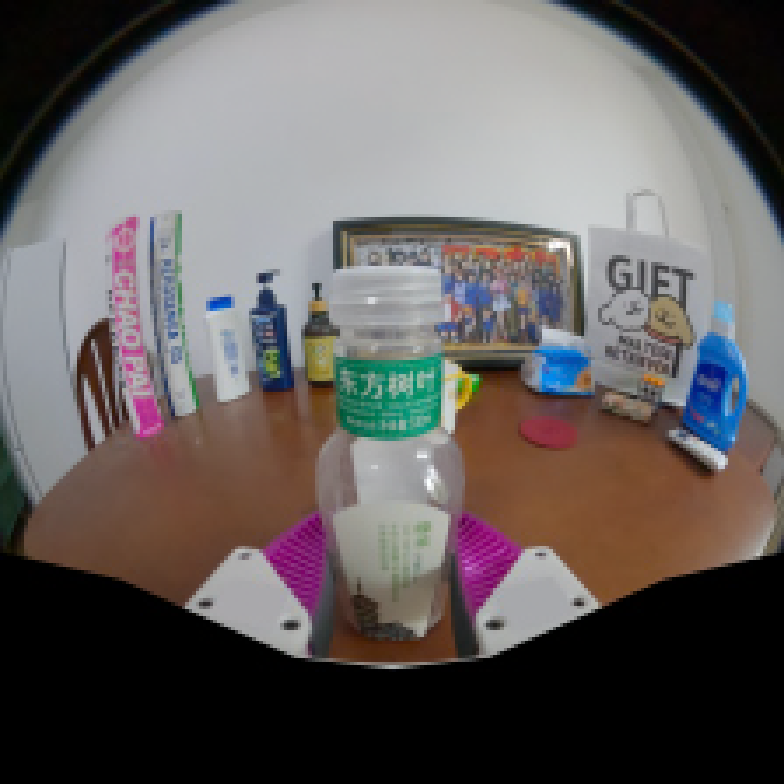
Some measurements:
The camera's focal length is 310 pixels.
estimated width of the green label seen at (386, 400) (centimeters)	3
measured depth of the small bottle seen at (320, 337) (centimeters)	56
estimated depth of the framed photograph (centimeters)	64
